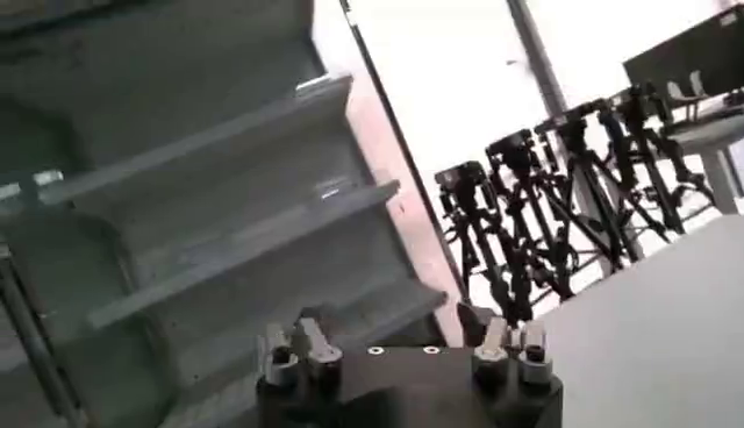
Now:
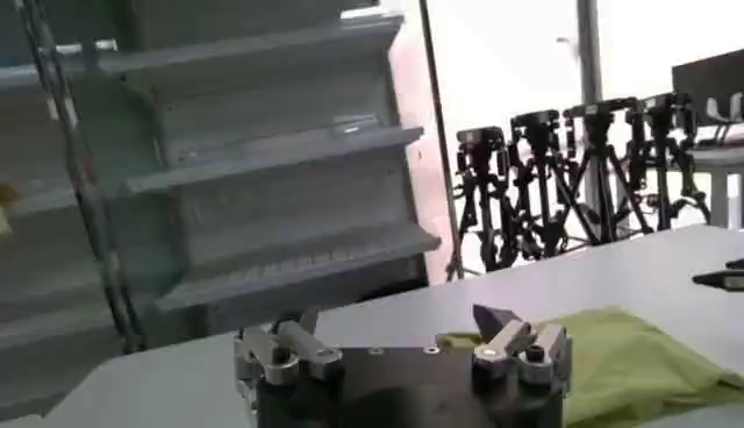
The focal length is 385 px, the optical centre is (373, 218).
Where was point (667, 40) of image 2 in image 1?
[609, 40]
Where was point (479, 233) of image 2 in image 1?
[484, 272]
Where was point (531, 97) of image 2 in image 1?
[496, 124]
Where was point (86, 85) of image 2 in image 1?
[29, 223]
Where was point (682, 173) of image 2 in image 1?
[671, 160]
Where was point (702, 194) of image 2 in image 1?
[701, 177]
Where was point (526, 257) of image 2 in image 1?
[540, 285]
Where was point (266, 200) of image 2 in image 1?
[253, 293]
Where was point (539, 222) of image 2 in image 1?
[543, 245]
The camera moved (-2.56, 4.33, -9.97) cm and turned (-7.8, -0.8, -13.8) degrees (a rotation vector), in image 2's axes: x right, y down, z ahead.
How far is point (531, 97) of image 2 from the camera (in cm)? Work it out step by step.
In image 1: (496, 124)
Lens distortion: small
With the camera's turn undone = (496, 124) rotated by (7.8, 0.8, 13.8) degrees = (533, 101)
Disparity in y = 101 - 97 = 4 px, too small to triangulate
Depth ≈ 187.7 cm
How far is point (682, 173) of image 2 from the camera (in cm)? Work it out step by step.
In image 1: (671, 160)
Lens distortion: small
With the camera's turn undone = (671, 160) rotated by (7.8, 0.8, 13.8) degrees = (697, 181)
Disparity in x = 697 - 682 = 15 px
Pixels from centre = 697 - 373 = 324 px
Depth = (focal length × move right - pixels from centre × move ahead) / disparity = (385 × (-2.56) - 324 × (-9.97)) / 15 = (-985.6 - (-3230.28)) / 15 = 2244.68 / 15 = 149.6 cm
